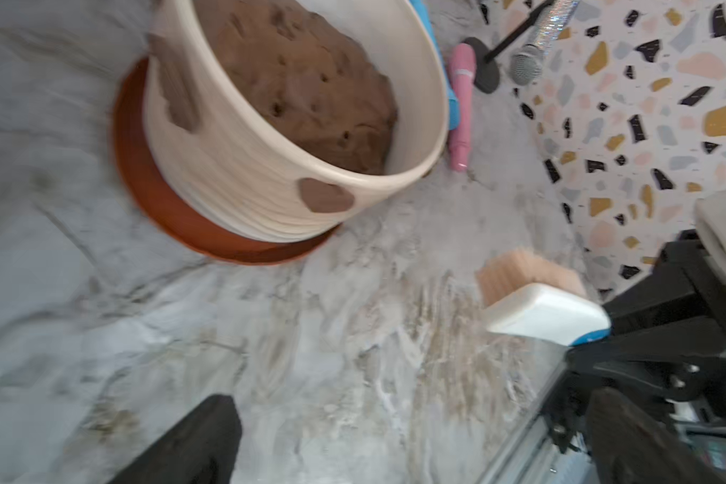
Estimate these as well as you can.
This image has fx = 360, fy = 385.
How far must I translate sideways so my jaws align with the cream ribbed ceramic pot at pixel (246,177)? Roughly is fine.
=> 4 inches to the left.
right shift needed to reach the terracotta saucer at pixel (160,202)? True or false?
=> False.
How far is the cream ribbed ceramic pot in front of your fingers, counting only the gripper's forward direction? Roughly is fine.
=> 6 inches.
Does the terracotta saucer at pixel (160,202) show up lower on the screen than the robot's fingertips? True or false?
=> False.
